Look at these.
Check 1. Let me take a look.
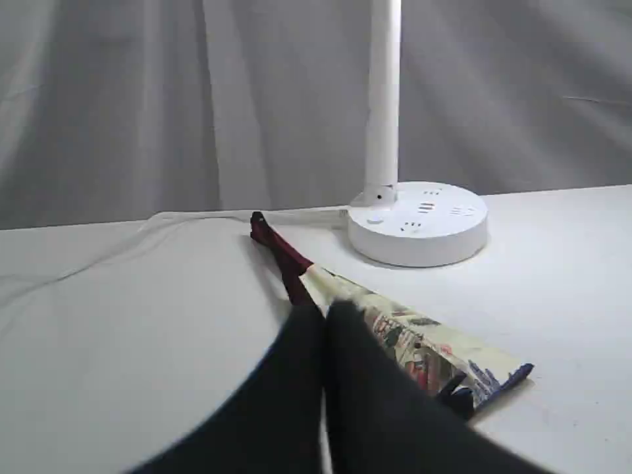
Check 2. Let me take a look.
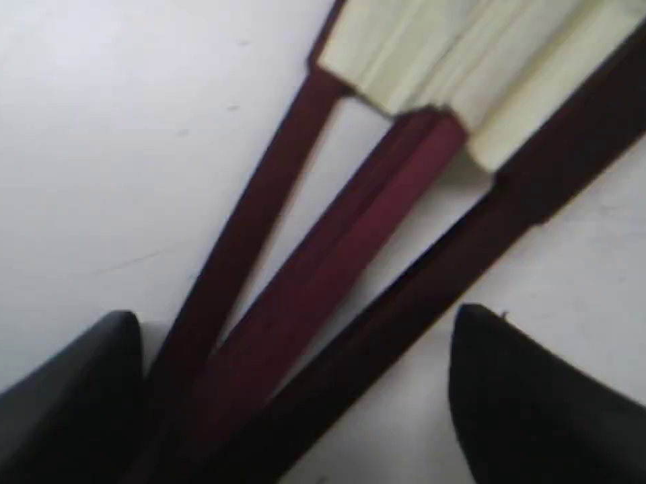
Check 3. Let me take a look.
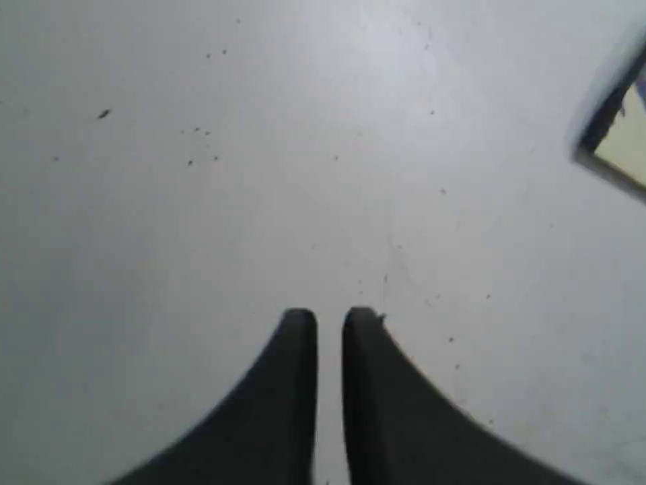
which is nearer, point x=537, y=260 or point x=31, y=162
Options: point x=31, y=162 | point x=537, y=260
point x=31, y=162
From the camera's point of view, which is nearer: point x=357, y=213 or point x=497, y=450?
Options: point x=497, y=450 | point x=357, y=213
point x=497, y=450
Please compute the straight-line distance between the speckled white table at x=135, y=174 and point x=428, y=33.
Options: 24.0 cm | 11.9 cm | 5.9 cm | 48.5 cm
11.9 cm
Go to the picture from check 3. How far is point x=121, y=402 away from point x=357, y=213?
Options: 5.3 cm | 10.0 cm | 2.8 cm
10.0 cm
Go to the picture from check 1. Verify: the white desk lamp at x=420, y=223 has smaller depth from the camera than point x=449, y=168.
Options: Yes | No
Yes
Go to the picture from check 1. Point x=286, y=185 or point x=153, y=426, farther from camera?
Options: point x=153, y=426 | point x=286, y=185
point x=286, y=185
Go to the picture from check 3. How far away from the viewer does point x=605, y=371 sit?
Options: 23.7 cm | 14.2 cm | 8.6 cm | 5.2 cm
23.7 cm
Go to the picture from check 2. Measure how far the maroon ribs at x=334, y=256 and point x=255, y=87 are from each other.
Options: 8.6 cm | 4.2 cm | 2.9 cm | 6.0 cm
4.2 cm
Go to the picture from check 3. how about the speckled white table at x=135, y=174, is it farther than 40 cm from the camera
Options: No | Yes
No
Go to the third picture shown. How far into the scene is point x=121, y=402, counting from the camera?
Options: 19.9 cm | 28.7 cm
19.9 cm
